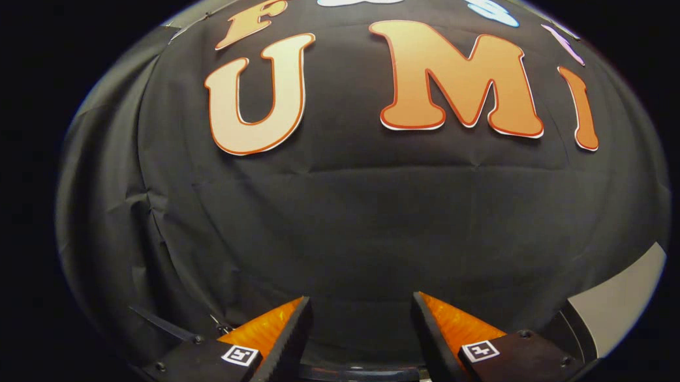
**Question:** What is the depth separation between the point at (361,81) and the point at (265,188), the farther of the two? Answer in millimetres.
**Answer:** 98

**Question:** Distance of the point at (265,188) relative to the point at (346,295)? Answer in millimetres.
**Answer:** 348

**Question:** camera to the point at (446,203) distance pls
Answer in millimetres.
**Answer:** 363

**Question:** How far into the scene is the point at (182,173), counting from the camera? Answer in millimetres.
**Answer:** 484

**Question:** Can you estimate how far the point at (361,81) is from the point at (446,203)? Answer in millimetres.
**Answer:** 308

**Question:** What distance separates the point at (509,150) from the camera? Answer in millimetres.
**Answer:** 309

